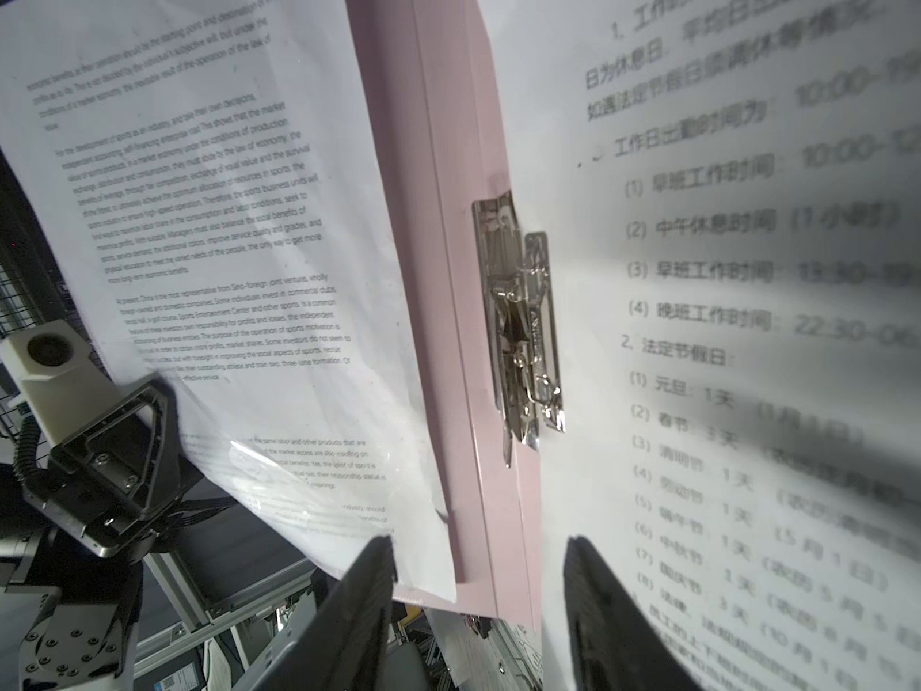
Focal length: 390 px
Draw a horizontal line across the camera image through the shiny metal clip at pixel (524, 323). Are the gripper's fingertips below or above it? The gripper's fingertips appear below the shiny metal clip at pixel (524, 323) in the camera image.
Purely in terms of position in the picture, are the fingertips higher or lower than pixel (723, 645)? In the picture, the fingertips appear higher than pixel (723, 645).
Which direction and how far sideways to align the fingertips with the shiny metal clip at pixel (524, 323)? 1.9 cm right, approximately.
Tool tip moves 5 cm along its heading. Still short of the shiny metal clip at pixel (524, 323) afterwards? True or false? True.
